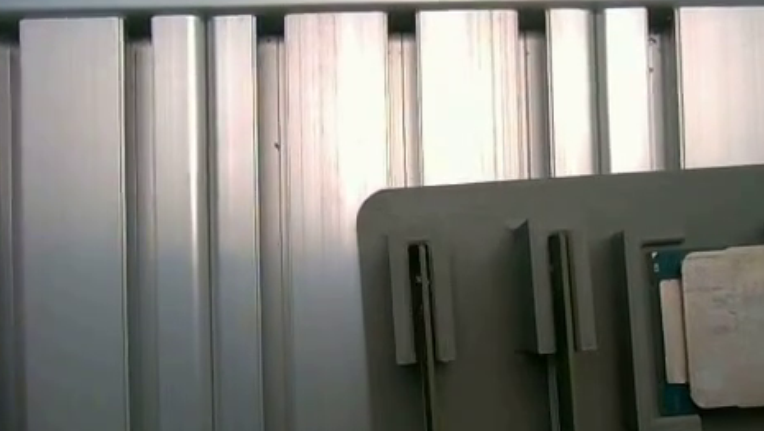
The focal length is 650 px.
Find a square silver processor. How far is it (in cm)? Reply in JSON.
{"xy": [753, 300], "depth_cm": 17.5}
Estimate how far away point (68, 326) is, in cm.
19.3
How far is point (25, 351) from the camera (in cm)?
19.2
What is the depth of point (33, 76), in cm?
19.5
